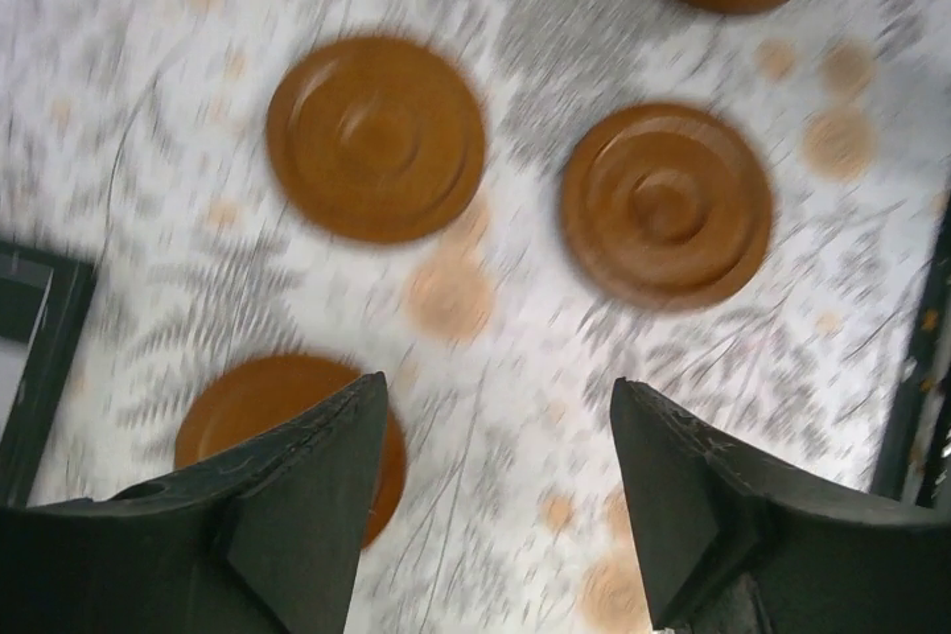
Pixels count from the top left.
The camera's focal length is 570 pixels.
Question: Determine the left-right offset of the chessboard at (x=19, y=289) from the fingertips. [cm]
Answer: left by 22.2 centimetres

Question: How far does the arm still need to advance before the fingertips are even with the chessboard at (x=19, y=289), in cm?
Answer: roughly 9.6 centimetres

